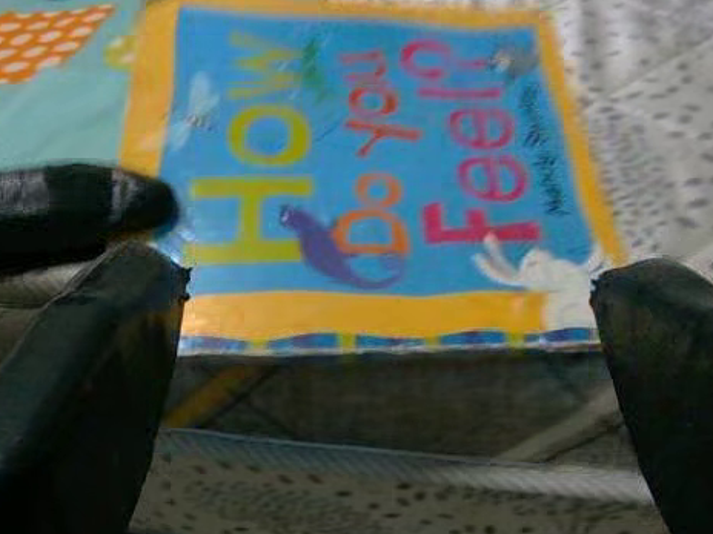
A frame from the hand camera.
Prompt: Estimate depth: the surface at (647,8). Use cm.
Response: 37.3 centimeters

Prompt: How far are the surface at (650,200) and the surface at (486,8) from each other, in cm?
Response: 20.4 centimeters

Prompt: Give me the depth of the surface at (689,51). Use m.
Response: 0.333 meters

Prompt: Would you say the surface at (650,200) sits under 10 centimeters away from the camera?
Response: No

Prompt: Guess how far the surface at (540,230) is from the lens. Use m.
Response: 0.248 meters

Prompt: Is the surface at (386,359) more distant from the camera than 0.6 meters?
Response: No

